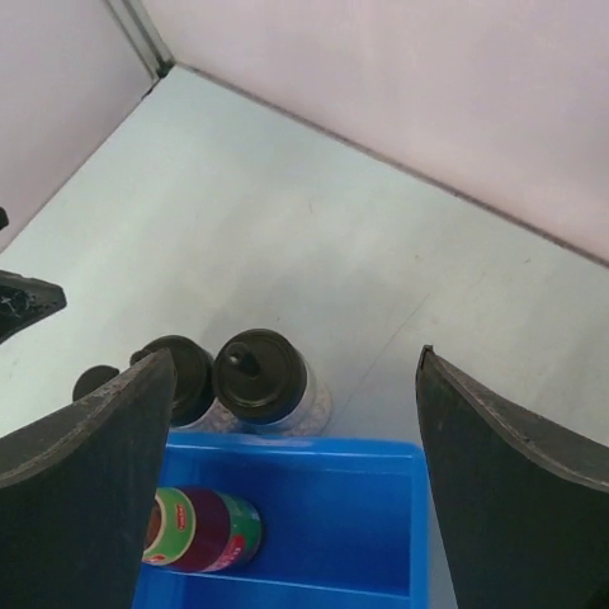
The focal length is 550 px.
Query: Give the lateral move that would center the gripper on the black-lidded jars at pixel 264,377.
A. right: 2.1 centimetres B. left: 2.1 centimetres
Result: B. left: 2.1 centimetres
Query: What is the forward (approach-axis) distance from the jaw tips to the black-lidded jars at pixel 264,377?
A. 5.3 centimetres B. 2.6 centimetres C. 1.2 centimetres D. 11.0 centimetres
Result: D. 11.0 centimetres
